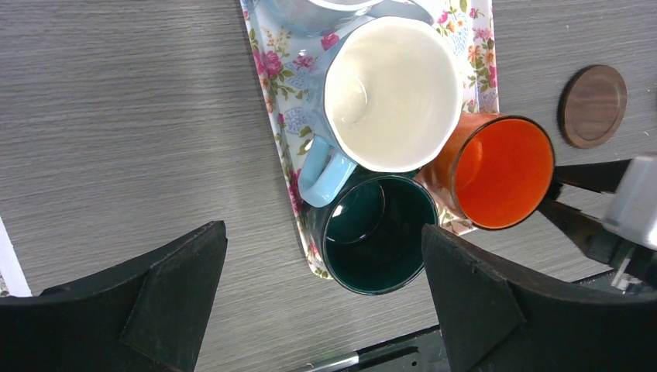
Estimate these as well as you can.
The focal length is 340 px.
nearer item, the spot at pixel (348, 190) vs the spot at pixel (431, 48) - The spot at pixel (431, 48)
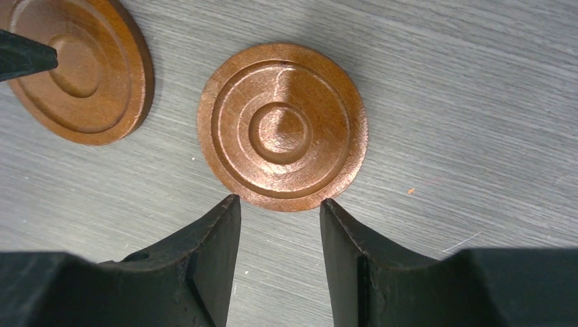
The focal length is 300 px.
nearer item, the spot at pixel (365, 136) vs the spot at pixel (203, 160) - The spot at pixel (365, 136)
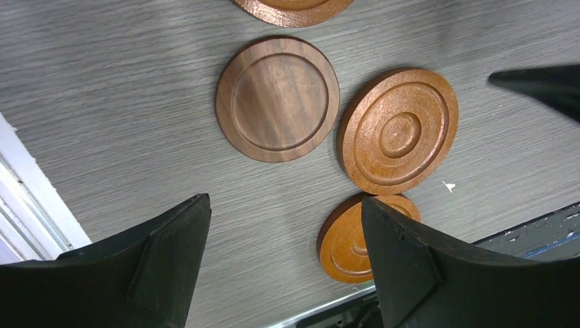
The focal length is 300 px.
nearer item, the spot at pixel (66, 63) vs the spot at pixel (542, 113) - The spot at pixel (66, 63)
